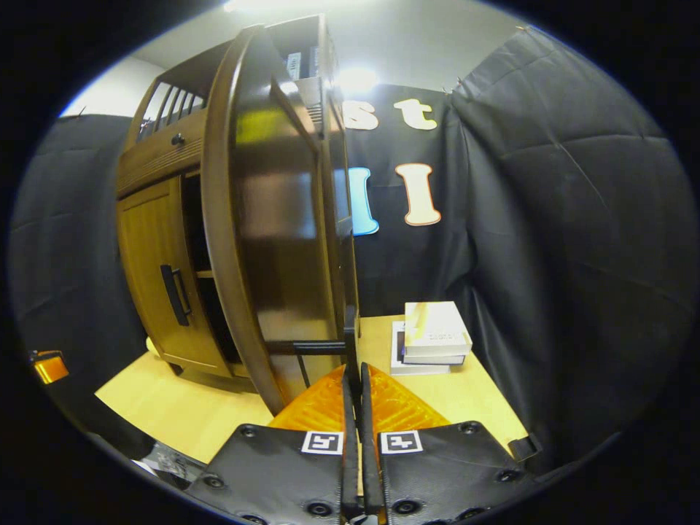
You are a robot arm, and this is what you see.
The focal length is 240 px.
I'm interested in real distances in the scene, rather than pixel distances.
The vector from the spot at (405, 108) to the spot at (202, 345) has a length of 138 cm.
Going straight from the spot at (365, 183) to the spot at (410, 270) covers 49 cm.
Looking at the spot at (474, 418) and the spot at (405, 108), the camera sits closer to the spot at (474, 418).
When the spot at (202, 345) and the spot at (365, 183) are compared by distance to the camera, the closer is the spot at (202, 345).
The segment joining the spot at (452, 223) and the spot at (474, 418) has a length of 91 cm.
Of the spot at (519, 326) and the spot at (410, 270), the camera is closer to the spot at (519, 326).
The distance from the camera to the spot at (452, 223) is 101 cm.
